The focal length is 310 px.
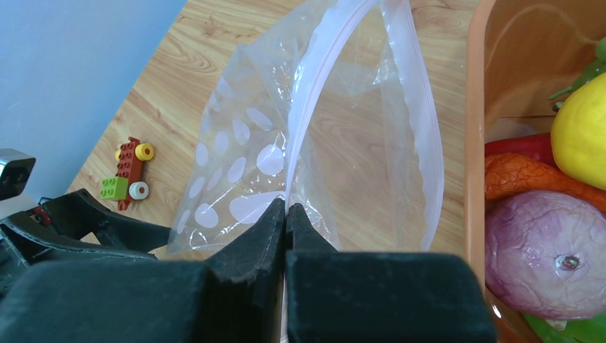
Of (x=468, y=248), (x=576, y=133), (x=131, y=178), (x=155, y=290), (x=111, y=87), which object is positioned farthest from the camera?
(x=111, y=87)

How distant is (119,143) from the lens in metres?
0.553

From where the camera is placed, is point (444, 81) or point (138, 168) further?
point (138, 168)

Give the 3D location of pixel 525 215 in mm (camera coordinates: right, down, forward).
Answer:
(134, 27, 180)

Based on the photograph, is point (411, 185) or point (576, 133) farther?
point (411, 185)

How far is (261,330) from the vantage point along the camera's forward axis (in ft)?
0.219

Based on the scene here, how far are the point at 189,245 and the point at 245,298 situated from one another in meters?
0.367

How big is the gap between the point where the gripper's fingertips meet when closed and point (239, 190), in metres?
0.245

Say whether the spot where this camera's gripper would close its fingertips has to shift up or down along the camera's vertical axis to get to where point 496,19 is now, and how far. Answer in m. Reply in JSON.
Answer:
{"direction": "up", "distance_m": 0.108}

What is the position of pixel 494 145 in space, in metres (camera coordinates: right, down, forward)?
(0.156, -0.020, 0.245)

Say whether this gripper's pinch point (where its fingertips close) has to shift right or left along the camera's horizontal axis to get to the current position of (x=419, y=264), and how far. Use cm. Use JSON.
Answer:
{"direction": "right", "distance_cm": 1.9}

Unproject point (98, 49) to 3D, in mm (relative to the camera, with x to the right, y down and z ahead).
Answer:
(-368, -219, 553)

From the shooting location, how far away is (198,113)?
1.600 ft

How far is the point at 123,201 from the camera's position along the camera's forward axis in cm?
47.0

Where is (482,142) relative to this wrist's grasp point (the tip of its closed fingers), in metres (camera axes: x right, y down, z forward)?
(0.098, -0.032, 0.005)

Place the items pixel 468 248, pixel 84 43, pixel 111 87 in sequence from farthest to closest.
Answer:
pixel 111 87, pixel 84 43, pixel 468 248

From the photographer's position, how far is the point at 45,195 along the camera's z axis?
23.75 inches

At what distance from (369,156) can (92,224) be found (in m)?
0.318

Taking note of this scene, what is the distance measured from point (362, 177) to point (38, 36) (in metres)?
0.556

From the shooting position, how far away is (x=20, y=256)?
24.4 cm

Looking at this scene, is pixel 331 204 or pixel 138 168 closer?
pixel 331 204

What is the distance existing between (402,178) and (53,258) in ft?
1.078

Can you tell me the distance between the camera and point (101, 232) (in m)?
0.339

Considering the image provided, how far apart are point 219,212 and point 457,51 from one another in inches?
13.34

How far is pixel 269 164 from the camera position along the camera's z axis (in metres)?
0.373

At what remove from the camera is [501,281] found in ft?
0.597

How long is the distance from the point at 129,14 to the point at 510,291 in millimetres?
688
